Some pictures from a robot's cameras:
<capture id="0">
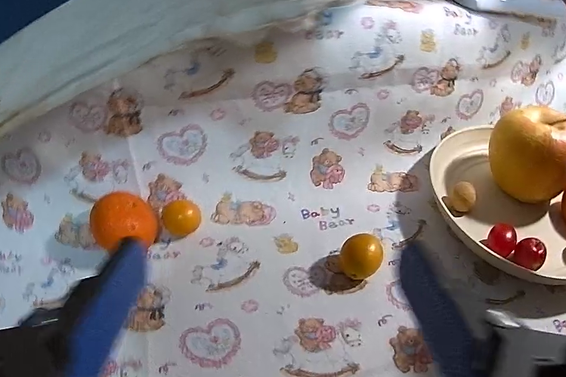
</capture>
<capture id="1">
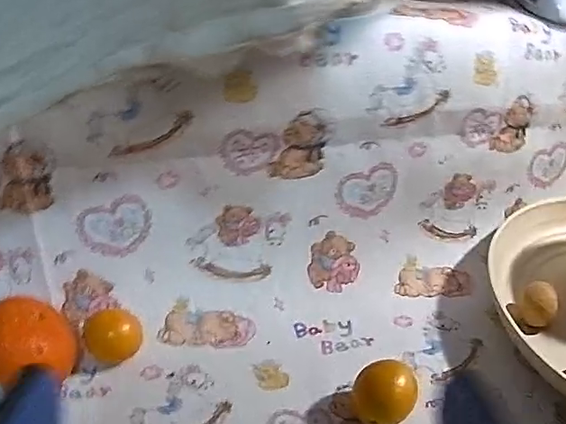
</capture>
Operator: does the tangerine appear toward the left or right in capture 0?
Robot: Left
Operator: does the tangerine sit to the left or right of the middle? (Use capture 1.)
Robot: Left
